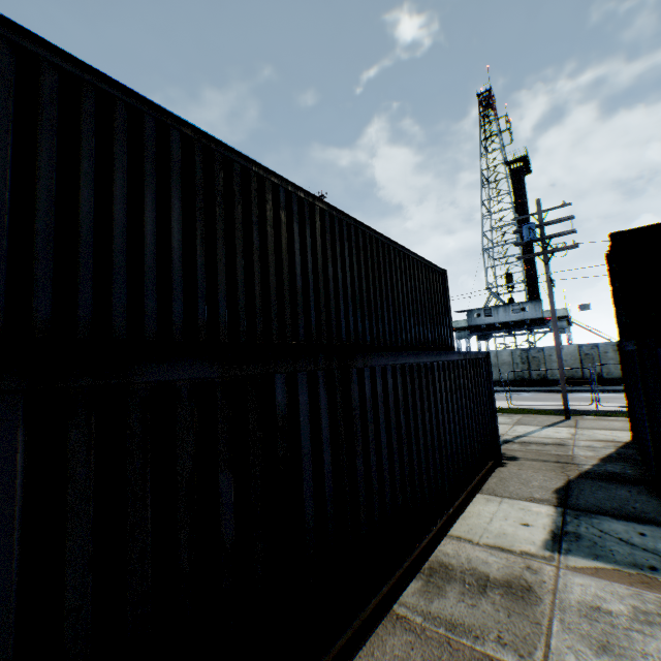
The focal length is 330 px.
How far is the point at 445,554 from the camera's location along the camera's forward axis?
4891mm

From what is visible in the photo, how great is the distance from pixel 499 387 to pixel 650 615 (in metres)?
29.0

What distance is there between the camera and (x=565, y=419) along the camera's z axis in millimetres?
14023

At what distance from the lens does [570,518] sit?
18.7ft

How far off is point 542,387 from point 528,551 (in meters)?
27.2

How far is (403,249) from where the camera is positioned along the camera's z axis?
9055 millimetres

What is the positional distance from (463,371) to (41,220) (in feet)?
24.0

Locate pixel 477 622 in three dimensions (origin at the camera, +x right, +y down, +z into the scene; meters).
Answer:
(1.60, 3.17, 3.60)

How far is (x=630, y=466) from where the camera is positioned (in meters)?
8.04

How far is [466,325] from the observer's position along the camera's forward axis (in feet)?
119

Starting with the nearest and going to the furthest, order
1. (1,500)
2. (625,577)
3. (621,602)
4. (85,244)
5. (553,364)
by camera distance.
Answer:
1. (1,500)
2. (85,244)
3. (621,602)
4. (625,577)
5. (553,364)

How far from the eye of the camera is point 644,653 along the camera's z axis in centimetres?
311

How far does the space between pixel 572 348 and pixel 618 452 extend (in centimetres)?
2210

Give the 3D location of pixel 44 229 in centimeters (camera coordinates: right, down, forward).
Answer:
(-251, -89, 291)

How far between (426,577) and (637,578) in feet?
8.47

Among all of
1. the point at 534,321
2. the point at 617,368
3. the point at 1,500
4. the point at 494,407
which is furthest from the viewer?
the point at 534,321

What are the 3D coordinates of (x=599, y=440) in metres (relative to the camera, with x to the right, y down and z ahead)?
(8.55, 3.49, 10.50)

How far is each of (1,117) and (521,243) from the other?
17.3m

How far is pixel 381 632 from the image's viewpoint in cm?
354

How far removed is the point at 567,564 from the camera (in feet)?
14.7

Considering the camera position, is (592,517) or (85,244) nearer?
(85,244)

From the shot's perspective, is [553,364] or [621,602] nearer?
[621,602]

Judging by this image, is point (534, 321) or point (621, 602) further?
point (534, 321)
